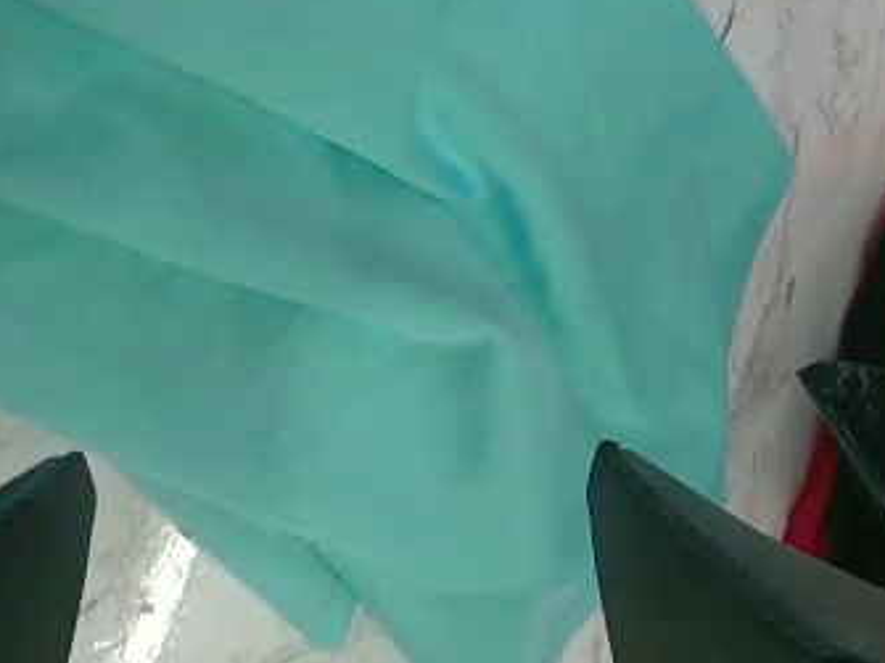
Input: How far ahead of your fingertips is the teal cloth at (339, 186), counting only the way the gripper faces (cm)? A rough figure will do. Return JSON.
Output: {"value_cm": 12}
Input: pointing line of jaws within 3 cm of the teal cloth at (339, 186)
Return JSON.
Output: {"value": false}
